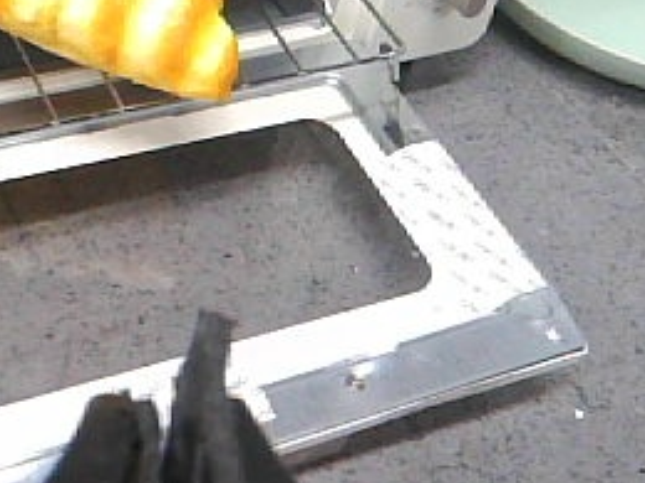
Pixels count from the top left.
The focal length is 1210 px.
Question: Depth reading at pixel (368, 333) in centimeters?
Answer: approx. 39.9 cm

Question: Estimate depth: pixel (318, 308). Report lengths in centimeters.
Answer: approx. 44.6 cm

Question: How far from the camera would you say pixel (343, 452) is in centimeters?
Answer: approx. 40.6 cm

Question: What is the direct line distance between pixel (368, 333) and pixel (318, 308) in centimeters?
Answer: approx. 5.0 cm

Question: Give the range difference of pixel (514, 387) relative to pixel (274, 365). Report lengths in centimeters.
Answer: approx. 5.9 cm

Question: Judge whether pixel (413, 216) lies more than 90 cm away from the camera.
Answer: no

